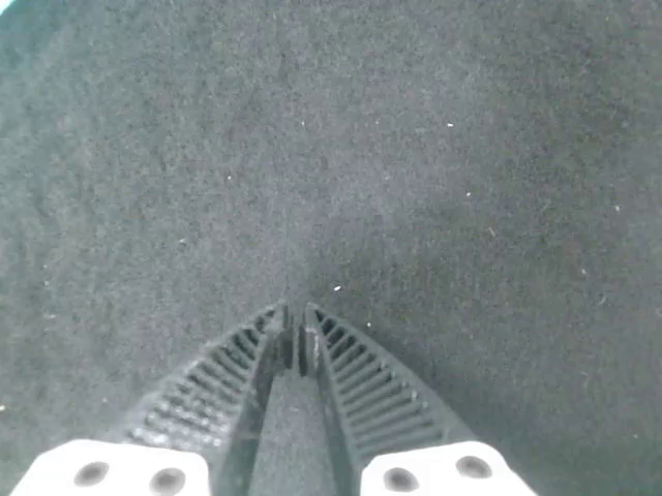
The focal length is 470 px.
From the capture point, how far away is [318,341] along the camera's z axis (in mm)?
117

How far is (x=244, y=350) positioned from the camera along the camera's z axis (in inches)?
4.41

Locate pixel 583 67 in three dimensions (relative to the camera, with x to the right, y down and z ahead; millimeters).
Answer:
(80, -54, 145)

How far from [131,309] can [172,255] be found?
0.020 metres

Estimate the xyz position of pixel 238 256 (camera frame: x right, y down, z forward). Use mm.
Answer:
(-26, 4, 141)

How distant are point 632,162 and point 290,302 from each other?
0.111m

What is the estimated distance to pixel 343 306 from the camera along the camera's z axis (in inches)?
5.39

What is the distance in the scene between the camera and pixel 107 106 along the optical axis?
147 mm

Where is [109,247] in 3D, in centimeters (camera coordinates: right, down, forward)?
(-6.6, 0.1, 14.4)

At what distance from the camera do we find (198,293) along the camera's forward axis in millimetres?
141

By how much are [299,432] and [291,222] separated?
2.38 inches

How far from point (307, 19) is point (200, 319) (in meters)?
0.101

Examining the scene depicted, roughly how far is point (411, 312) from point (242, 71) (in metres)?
0.093

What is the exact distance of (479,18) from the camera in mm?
145

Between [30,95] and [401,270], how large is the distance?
5.23 inches

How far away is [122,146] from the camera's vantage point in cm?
14.7

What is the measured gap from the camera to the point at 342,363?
0.359 feet

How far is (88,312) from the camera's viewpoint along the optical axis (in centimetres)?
14.1
